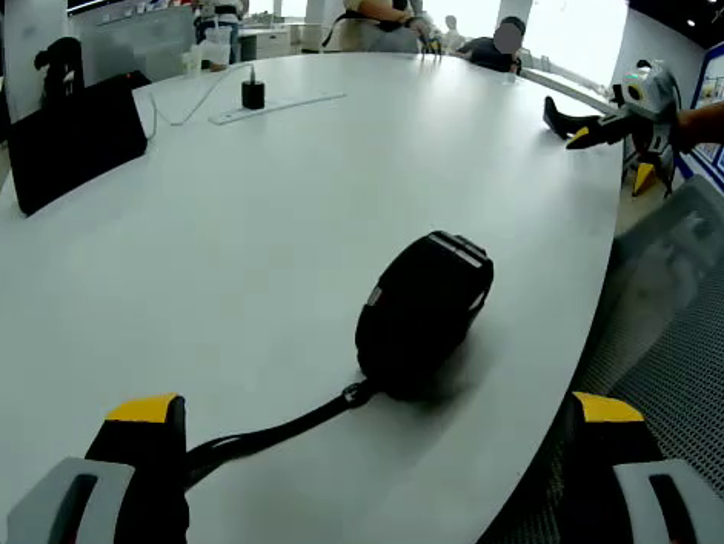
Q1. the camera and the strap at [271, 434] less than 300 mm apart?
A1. yes

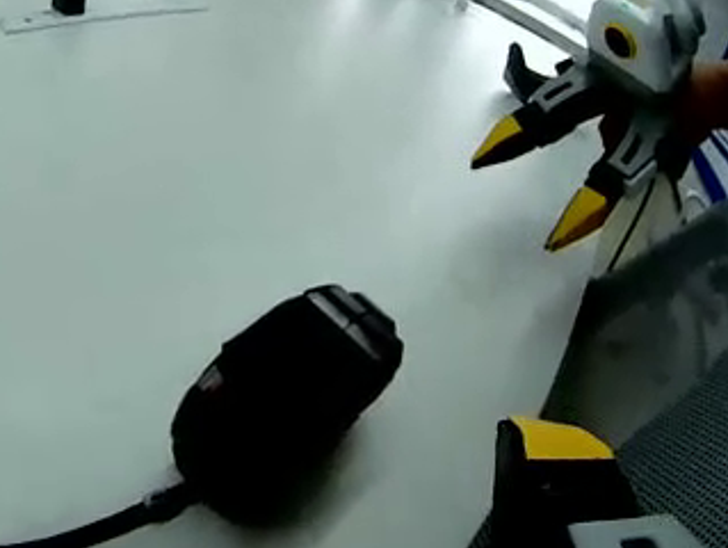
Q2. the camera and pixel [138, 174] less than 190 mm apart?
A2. no

